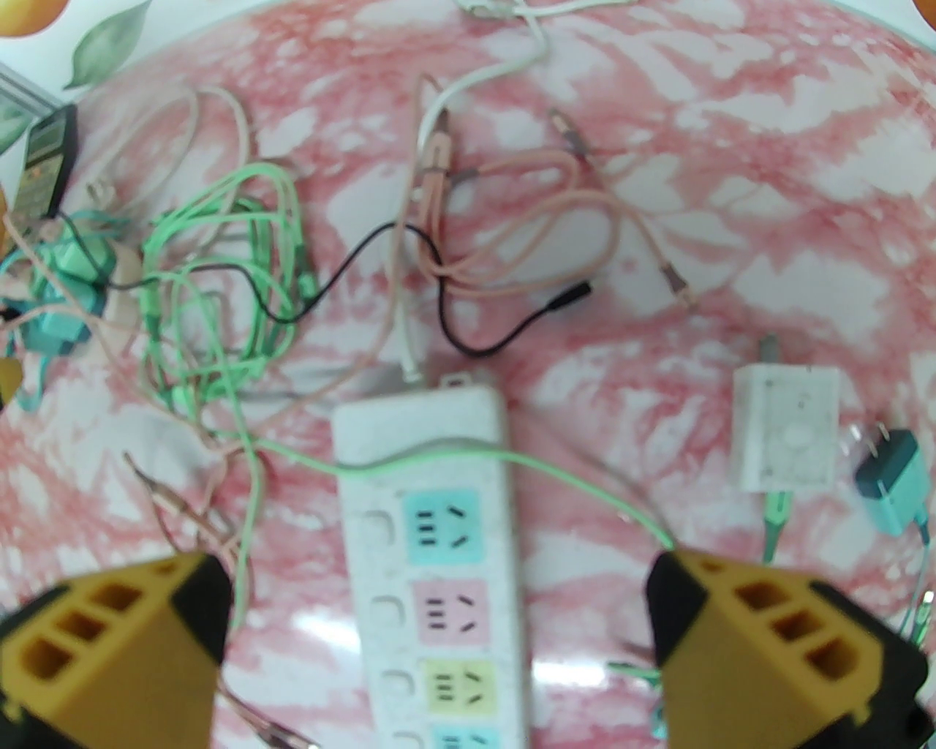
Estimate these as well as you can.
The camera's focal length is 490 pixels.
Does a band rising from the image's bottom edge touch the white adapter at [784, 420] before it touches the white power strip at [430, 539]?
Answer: no
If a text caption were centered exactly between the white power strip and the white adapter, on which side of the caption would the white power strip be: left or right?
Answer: left
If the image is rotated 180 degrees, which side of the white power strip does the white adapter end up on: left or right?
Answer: left
